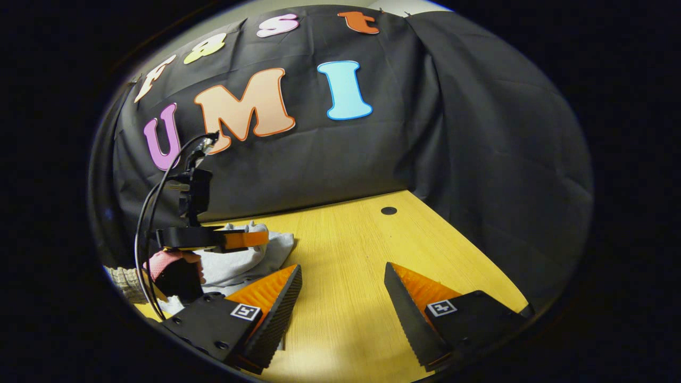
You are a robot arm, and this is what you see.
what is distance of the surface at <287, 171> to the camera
Its depth is about 0.575 m.
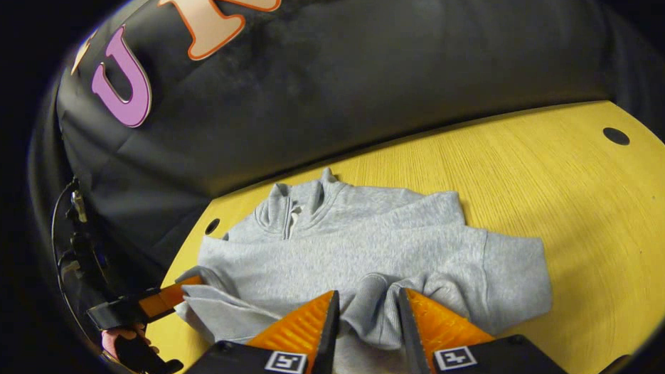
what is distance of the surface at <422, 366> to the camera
Its depth is about 0.055 m.
